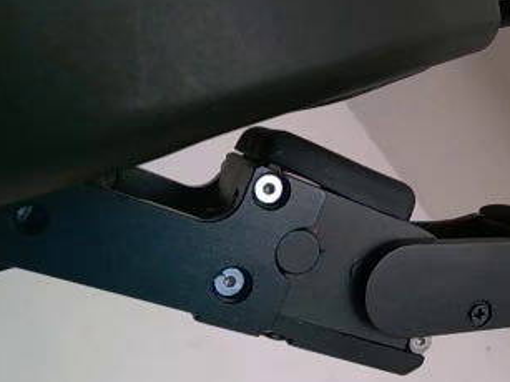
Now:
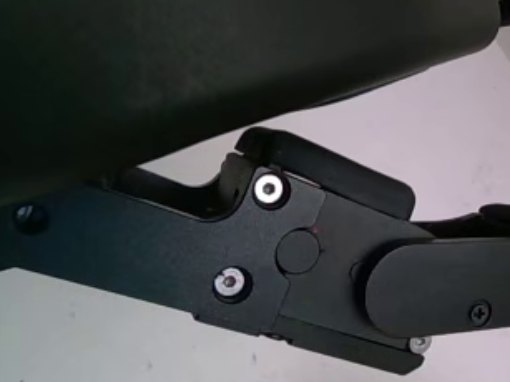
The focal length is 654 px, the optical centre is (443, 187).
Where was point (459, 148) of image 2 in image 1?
hidden
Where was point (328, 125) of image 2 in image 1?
hidden
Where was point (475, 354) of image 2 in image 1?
out of view
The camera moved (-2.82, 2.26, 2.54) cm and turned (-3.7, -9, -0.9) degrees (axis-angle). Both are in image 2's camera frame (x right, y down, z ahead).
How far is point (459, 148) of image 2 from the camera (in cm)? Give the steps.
Match in image 1: hidden, so can't triangulate
Depth by eye: about 44.5 cm
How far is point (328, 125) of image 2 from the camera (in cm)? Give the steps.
Match in image 1: hidden, so can't triangulate
Depth by eye: about 34.4 cm
